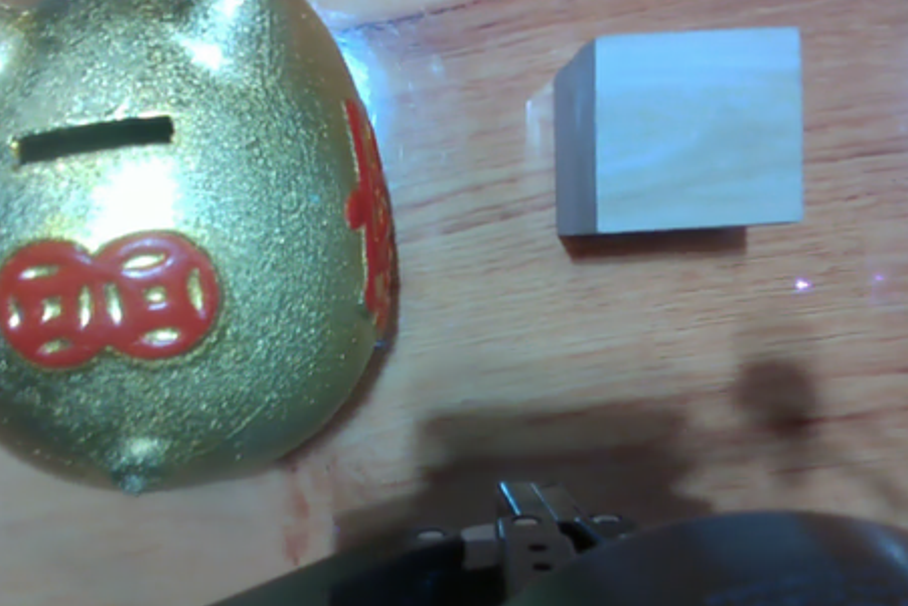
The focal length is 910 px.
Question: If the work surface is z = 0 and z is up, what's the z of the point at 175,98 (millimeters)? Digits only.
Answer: 116

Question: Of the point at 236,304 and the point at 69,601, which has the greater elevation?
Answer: point at 236,304

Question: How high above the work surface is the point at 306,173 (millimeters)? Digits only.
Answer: 106

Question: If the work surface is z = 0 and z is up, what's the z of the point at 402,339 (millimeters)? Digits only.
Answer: 0

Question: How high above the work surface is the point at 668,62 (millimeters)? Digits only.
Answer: 60

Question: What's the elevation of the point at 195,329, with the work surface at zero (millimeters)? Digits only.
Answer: 120

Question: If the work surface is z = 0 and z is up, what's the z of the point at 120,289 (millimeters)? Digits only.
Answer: 124

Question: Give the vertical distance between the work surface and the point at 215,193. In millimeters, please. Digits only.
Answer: 118

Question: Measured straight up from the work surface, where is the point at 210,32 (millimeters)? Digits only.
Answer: 111

